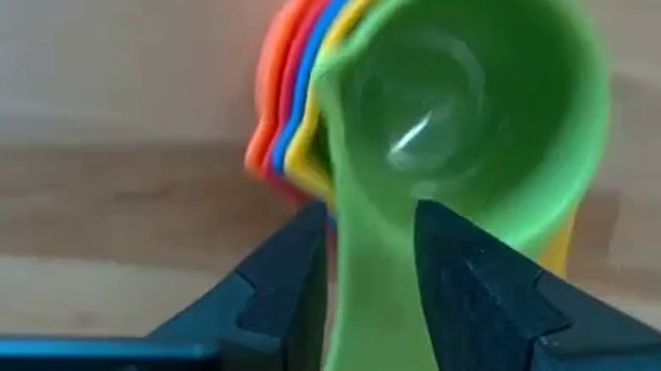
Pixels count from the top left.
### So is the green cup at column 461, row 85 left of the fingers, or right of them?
Right

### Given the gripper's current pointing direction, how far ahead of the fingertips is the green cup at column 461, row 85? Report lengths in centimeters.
5.3 centimeters

